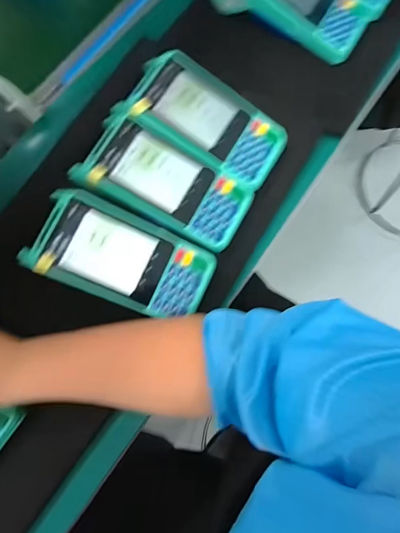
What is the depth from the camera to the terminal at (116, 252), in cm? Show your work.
Edges: (44, 222), (201, 298)
Physical span across the line of sight: about 16.4 cm
Span in pixels = sqrt((201 - 44)^2 + (298 - 222)^2) = 174 px
Focal length: about 370 px
Distance = focal length * physical span / span in pixels = 370 * 16.4 / 174 = 34.9 cm
